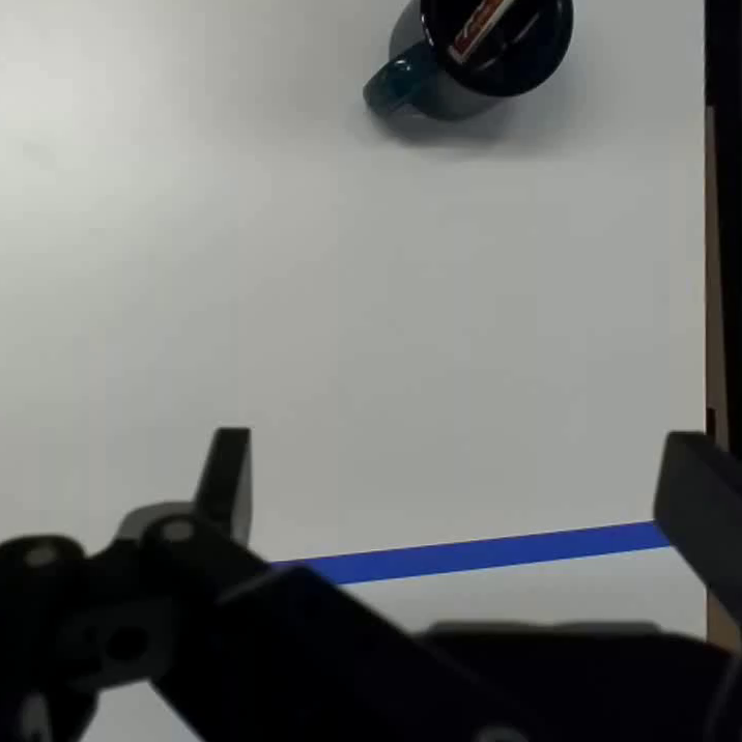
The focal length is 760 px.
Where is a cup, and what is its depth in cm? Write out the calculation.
Location: (477, 46)
Edge pixels: (390, 58), (562, 58)
Size in pixels = 562 - 390 = 172 px
Real size ≈ 11.1 cm
Distance from the camera = focal length · real size / size in pixels = 760 · 11.1 / 172 = 49.0 cm
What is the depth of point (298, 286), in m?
0.567
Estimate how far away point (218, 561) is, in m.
0.108
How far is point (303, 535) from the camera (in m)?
0.585
